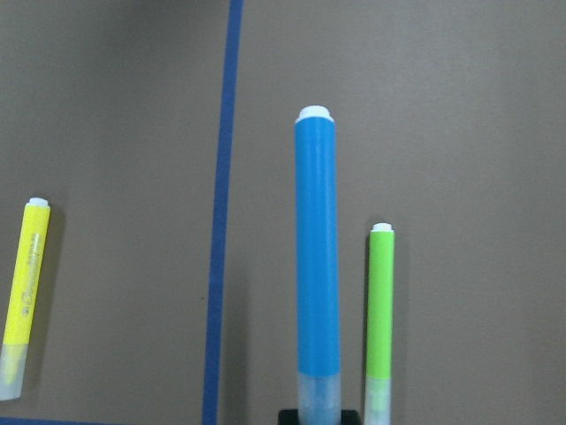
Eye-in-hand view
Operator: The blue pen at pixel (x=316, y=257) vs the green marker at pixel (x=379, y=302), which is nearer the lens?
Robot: Depth-wise, of the blue pen at pixel (x=316, y=257) and the green marker at pixel (x=379, y=302), the nearer is the blue pen.
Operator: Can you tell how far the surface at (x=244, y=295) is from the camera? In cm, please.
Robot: From the viewpoint of this photo, the surface at (x=244, y=295) is 27.8 cm away.
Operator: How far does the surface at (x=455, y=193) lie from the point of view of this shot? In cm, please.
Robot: In this image, the depth of the surface at (x=455, y=193) is roughly 28.4 cm.
